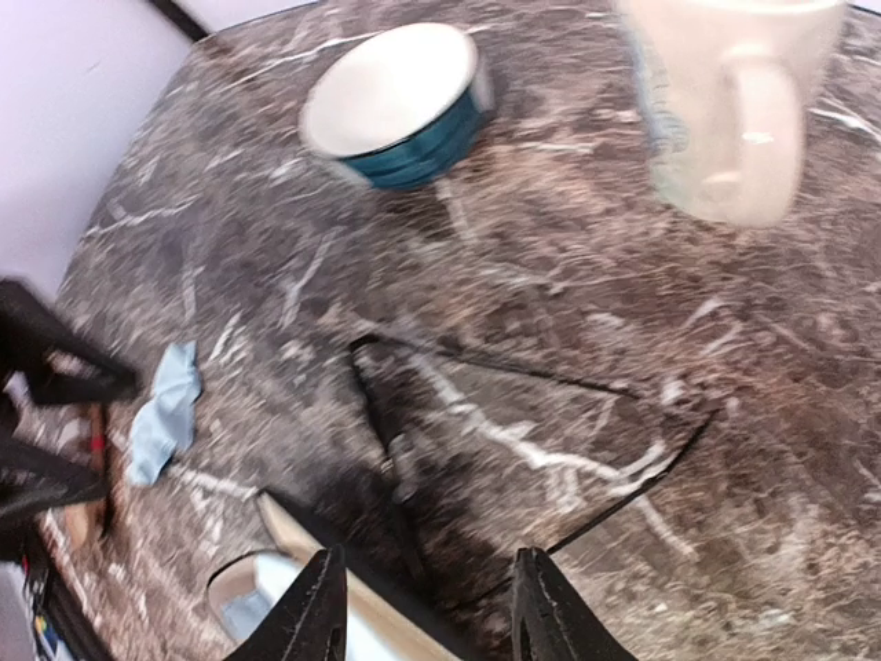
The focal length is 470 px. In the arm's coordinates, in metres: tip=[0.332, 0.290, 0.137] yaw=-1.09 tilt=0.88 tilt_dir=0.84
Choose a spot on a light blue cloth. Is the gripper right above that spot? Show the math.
Light blue cloth: at (163, 420)
Going straight down, the gripper lands at: (537, 531)
Offset right in the picture: about -0.255 m
Offset up in the picture: about 0.064 m
Picture right, in the arm's axes = (cos(yaw), sin(yaw)) = (cos(-1.09), sin(-1.09)) = (0.462, -0.887)
Picture up, in the arm's axes = (-sin(yaw), cos(yaw)) = (0.887, 0.462)
Move = offset right * picture right + offset up * picture up = -0.255 * (0.462, -0.887) + 0.064 * (0.887, 0.462) = (-0.061, 0.256) m
New position = tip + move = (0.332, 0.290) + (-0.061, 0.256) = (0.271, 0.546) m
Distance to move = sqrt((-0.061)^2 + 0.256^2) = 0.263 m
Lined up (within 0.02 m)? 0.263 >= 0.02, so no
